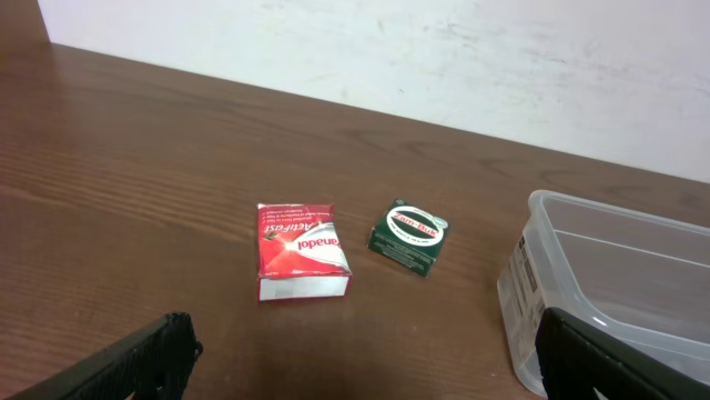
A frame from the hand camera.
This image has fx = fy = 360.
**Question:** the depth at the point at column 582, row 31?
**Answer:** ~50.1 cm

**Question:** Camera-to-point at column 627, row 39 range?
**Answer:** ~50.1 cm

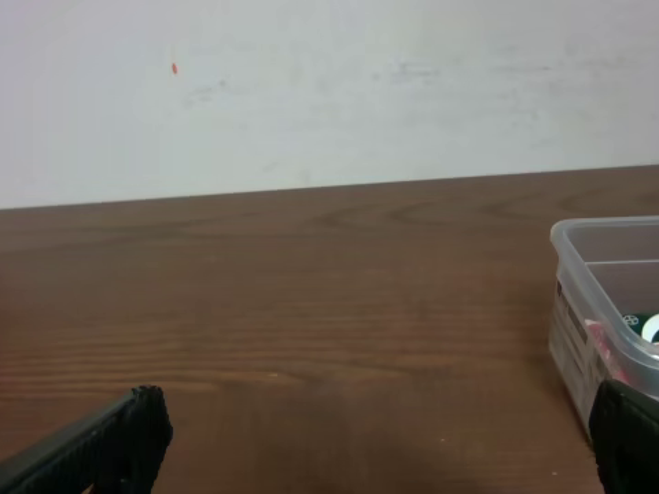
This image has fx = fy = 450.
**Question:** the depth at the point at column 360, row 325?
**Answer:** ~37.0 cm

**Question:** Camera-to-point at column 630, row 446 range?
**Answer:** ~7.6 cm

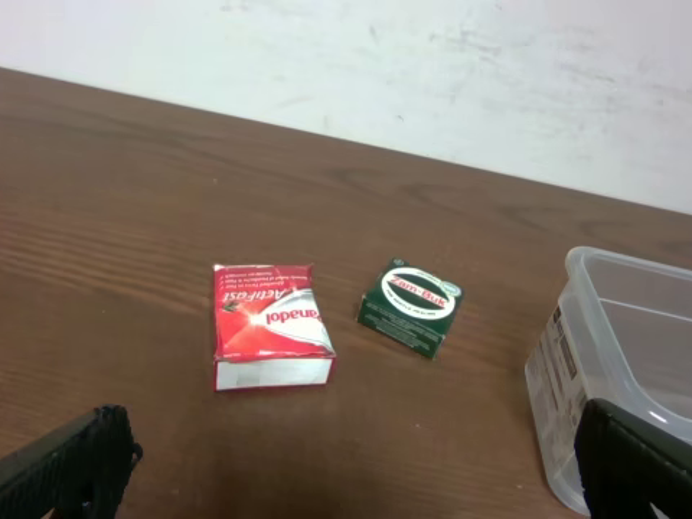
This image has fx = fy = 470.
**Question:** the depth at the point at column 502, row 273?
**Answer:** ~43.1 cm

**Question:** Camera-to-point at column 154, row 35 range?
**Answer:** ~54.8 cm

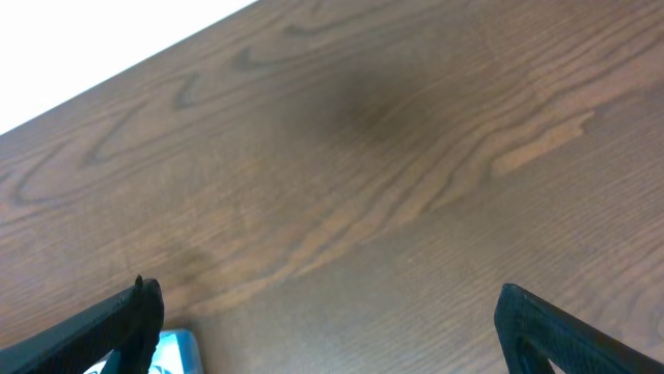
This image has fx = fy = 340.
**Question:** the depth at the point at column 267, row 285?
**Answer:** ~34.2 cm

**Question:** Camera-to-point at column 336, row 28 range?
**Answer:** ~41.5 cm

